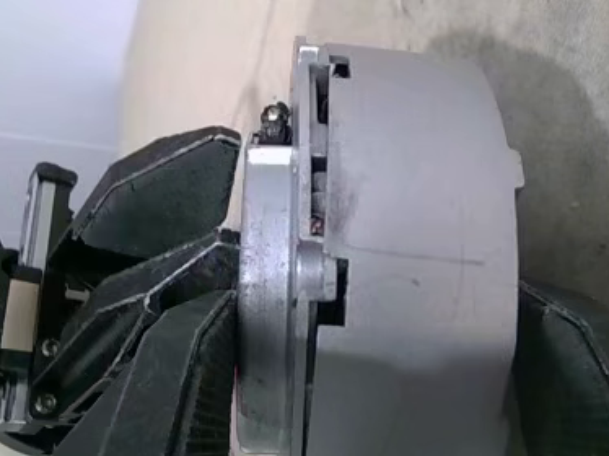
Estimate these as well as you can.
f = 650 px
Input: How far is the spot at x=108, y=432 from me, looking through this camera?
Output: 2.6 inches
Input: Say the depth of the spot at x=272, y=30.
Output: 10.5 inches
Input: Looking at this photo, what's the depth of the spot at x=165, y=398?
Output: 2.7 inches
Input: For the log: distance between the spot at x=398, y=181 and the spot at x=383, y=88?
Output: 0.7 inches
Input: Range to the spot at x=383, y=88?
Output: 3.8 inches
